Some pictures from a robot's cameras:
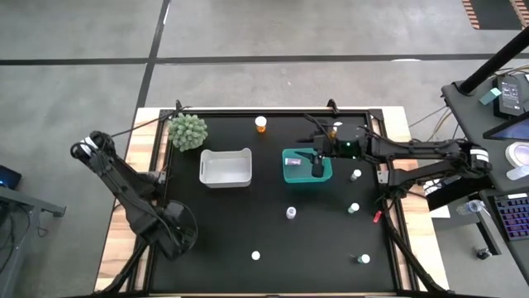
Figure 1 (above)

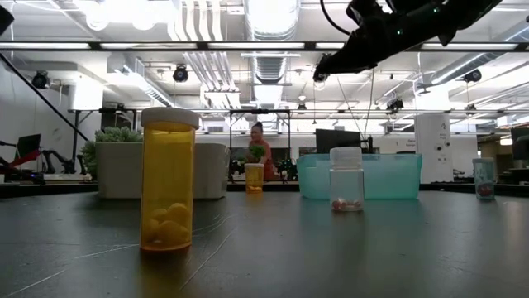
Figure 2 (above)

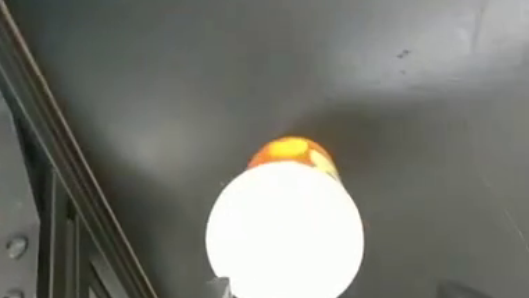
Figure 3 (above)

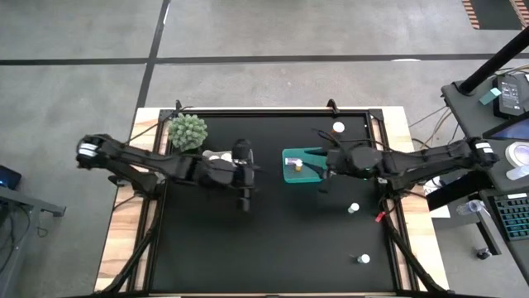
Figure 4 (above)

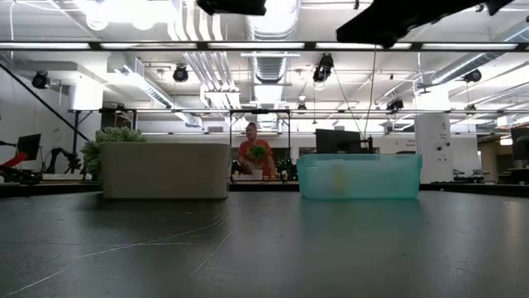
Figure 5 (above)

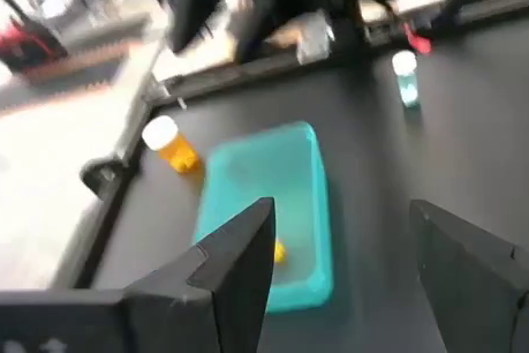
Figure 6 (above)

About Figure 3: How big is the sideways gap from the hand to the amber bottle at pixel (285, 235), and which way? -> Left: 0.013 metres
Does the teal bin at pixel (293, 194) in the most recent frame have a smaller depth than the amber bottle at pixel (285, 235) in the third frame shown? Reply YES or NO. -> NO
